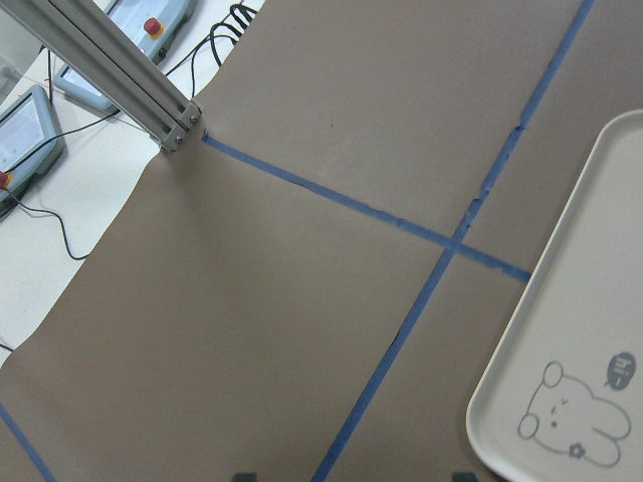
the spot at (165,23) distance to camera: 0.854 meters
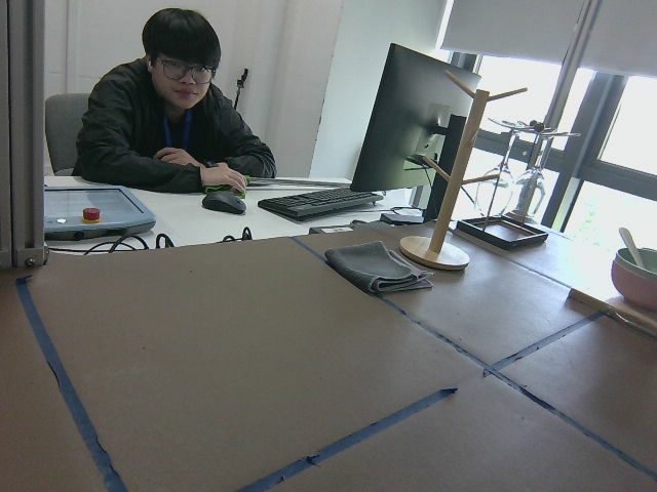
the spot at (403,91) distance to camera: 1.016 meters
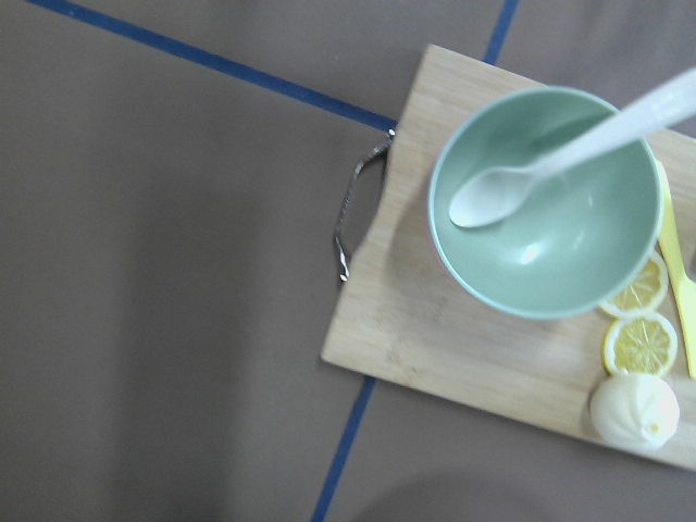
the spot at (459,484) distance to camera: 0.388 meters
